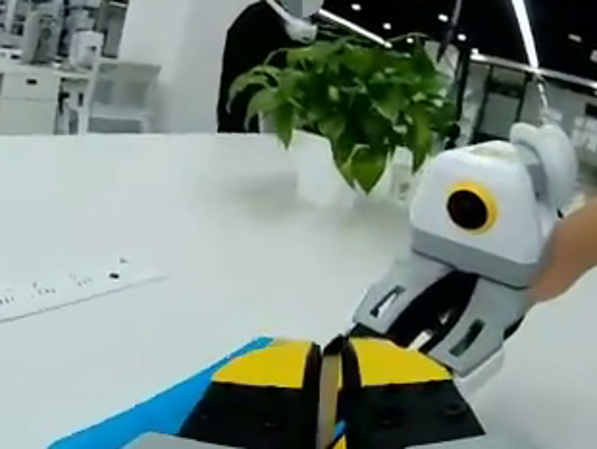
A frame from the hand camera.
Question: Depth reading at the potted plant at (x=361, y=106)?
A) 35 centimeters
B) 105 centimeters
C) 61 centimeters
Answer: C) 61 centimeters

Question: Which is the far one, pixel (x=208, y=103) or pixel (x=586, y=101)?
A) pixel (x=586, y=101)
B) pixel (x=208, y=103)
Answer: A) pixel (x=586, y=101)

Question: Is pixel (x=509, y=199) or pixel (x=14, y=205) the nearer one?
A) pixel (x=509, y=199)
B) pixel (x=14, y=205)
Answer: A) pixel (x=509, y=199)

Question: Is pixel (x=222, y=174) set back farther from the camera than pixel (x=162, y=126)?
A) No
B) Yes
Answer: A) No

Question: Any idea how far pixel (x=222, y=174) is from pixel (x=509, y=199)?
A) 131 centimeters
B) 69 centimeters
Answer: B) 69 centimeters

Question: In this picture, how far from the camera is pixel (x=590, y=311)?
A) 46 centimeters
B) 82 centimeters
Answer: A) 46 centimeters

Question: Measure how far pixel (x=586, y=101) and the potted plant at (x=361, y=106) are from each other.
A) 1213 centimeters
B) 261 centimeters
C) 563 centimeters
D) 2614 centimeters
Answer: C) 563 centimeters

